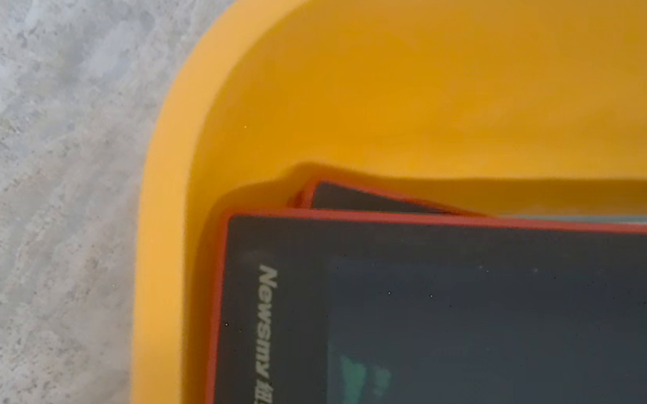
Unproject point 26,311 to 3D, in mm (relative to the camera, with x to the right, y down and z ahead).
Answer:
(-83, 28, 133)

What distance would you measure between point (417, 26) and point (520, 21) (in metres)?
0.02

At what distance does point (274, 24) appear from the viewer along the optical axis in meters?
0.11

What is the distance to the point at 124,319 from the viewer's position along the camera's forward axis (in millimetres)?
140

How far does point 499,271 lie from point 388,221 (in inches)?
1.12

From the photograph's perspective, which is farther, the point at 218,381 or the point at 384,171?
the point at 384,171

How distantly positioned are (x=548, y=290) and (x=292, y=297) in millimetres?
61

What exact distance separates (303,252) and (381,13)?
2.17 inches

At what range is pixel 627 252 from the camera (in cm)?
15.8

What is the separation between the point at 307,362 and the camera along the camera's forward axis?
0.14m

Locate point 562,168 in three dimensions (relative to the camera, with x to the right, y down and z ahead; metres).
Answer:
(0.063, -0.006, 0.181)

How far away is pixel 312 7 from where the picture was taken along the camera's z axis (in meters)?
0.12

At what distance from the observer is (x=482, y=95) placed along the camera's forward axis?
15.4 cm

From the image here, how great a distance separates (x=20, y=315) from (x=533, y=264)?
0.14 metres

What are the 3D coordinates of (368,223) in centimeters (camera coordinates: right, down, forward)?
(1.0, 0.6, 15.1)

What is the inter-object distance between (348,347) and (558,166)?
81mm

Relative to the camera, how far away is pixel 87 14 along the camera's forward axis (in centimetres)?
16.4

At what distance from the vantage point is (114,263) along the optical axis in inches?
5.68

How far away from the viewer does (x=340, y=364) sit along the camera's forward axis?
0.14 meters

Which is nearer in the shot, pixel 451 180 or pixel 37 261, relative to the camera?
pixel 37 261
